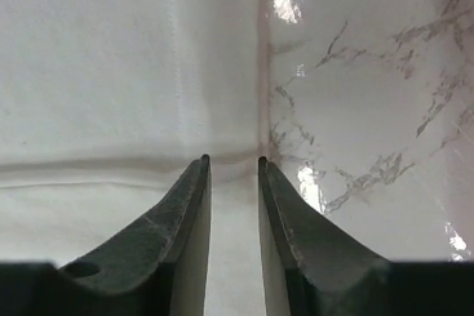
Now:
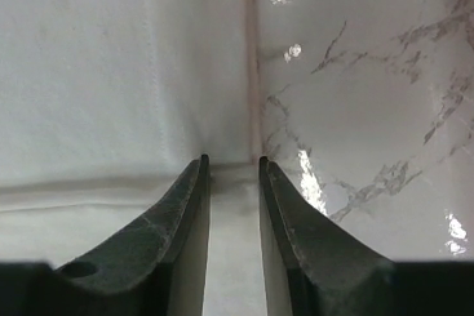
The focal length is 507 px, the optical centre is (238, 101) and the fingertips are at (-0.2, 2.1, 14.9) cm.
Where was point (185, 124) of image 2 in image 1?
[201, 110]
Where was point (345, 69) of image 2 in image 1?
[346, 64]
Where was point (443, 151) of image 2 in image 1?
[434, 145]
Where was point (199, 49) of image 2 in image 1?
[216, 42]
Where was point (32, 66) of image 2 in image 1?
[69, 52]
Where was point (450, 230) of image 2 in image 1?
[441, 221]
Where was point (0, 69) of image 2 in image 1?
[41, 53]
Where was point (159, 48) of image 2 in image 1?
[181, 39]
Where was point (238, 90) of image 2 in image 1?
[249, 81]
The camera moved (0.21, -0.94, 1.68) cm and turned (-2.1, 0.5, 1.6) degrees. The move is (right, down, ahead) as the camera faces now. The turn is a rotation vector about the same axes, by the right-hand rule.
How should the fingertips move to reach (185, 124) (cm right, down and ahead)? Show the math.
In image 1: (201, 110)
Lens distortion: small
With the camera's turn undone = (201, 110) rotated by (2.1, -0.5, -1.6) degrees = (197, 93)
Disparity in y = 93 − 124 = -31 px
Pixels from centre = 93 − 101 = -8 px
Depth = (focal length × move down − pixels from centre × move ahead) ÷ disparity = (507 × (-0.94) − (-8) × 1.68) ÷ (-31) = (-476.58 − (-13.44)) ÷ (-31) = -463.14 ÷ (-31) = 14.9 cm
Right of the camera = (x − centre x) × depth ÷ focal length = (185 − 238) × 14.9 ÷ 507 = -1.6 cm
Down from the camera = (y − centre y) × depth ÷ focal length = (124 − 101) × 14.9 ÷ 507 = 0.7 cm
From the fingertips = (right, down, depth) − fingertips = (-1.6, 0.7, 14.9) − (-0.2, 2.1, 14.9) = (-1.4, -1.4, 0.0) cm
If I closed now, would that point be between the fingertips? maybe
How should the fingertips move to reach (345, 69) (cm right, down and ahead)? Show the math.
In image 1: (346, 64)
Lens distortion: small
With the camera's turn undone = (346, 64) rotated by (2.1, -0.5, -1.6) degrees = (340, 42)
Disparity in y = 42 − 69 = -27 px
Pixels from centre = 42 − 101 = -59 px
Depth = (focal length × move down − pixels from centre × move ahead) ÷ disparity = (507 × (-0.94) − (-59) × 1.68) ÷ (-27) = (-476.58 − (-99.12)) ÷ (-27) = -377.46 ÷ (-27) = 14.0 cm
Right of the camera = (x − centre x) × depth ÷ focal length = (345 − 238) × 14.0 ÷ 507 = 3.0 cm
Down from the camera = (y − centre y) × depth ÷ focal length = (69 − 101) × 14.0 ÷ 507 = -0.9 cm
From the fingertips = (right, down, depth) − fingertips = (3.0, -0.9, 14.0) − (-0.2, 2.1, 14.9) = (3.2, -3.0, -0.9) cm
If I closed now, would that point be between the fingertips? no
